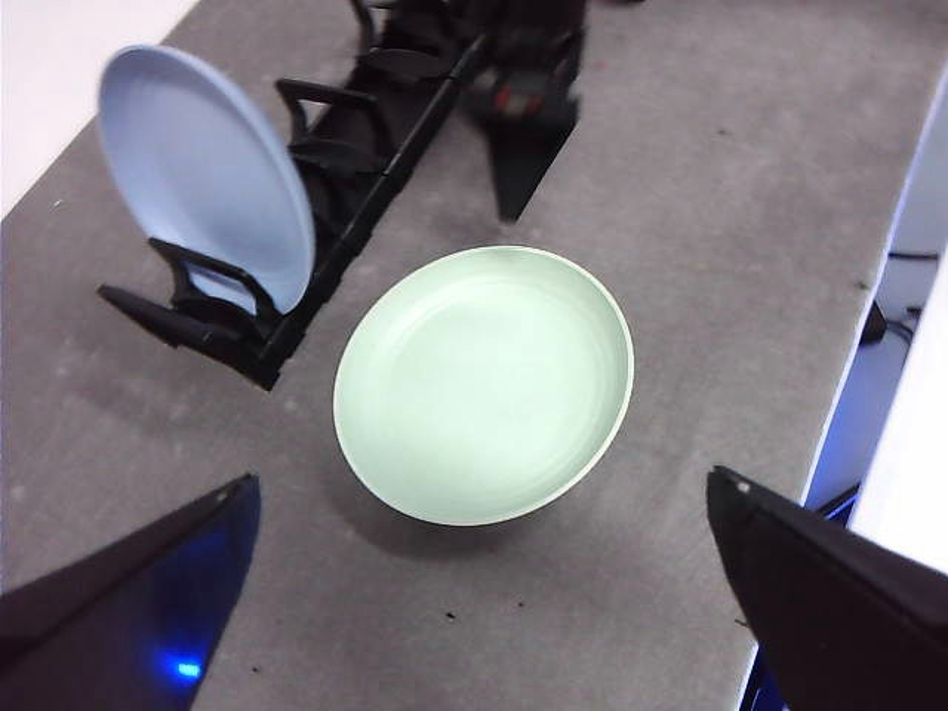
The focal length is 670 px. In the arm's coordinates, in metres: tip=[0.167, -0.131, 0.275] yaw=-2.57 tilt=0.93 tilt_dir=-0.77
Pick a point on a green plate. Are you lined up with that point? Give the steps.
Green plate: pixel (482, 385)
Where the gripper would land if lowered vertically: (638, 662)
Error right in the picture ≈ -0.083 m
Error up in the picture ≈ 0.172 m
Picture right, in the arm's axes = (cos(yaw), sin(yaw)) = (cos(-2.57), sin(-2.57)) = (-0.841, -0.541)
Picture up, in the arm's axes = (-sin(yaw), cos(yaw)) = (0.541, -0.841)
Move = error right * picture right + error up * picture up = -0.083 * (-0.841, -0.541) + 0.172 * (0.541, -0.841) = (0.163, -0.100) m
Target = tip + move = (0.167, -0.131) + (0.163, -0.100) = (0.330, -0.231) m
Length of the move = sqrt(0.163^2 + (-0.100)^2) = 0.191 m
Lined up (within 0.02 m)? 0.191 >= 0.02, so no
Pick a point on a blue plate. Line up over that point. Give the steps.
Blue plate: pixel (200, 169)
Where the gripper would land if lowered vertically: (638, 662)
Error right in the picture ≈ -0.262 m
Error up in the picture ≈ 0.323 m
Picture right, in the arm's axes = (cos(yaw), sin(yaw)) = (cos(-2.57), sin(-2.57)) = (-0.841, -0.541)
Picture up, in the arm's axes = (-sin(yaw), cos(yaw)) = (0.541, -0.841)
Move = error right * picture right + error up * picture up = -0.262 * (-0.841, -0.541) + 0.323 * (0.541, -0.841) = (0.395, -0.130) m
Target = tip + move = (0.167, -0.131) + (0.395, -0.130) = (0.562, -0.261) m
Length of the move = sqrt(0.395^2 + (-0.130)^2) = 0.416 m
Lined up before the move (within 0.02 m)? 0.416 >= 0.02, so no
